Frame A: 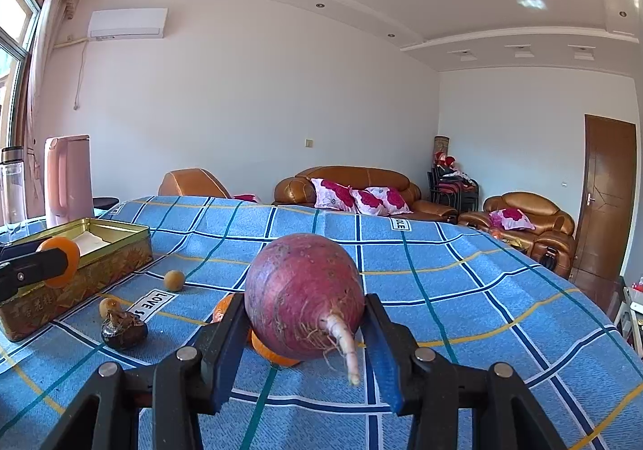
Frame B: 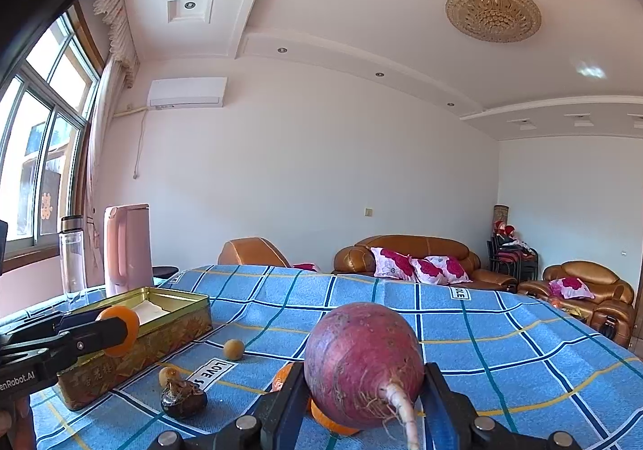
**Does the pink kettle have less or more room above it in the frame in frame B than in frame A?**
more

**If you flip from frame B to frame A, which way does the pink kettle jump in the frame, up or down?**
up

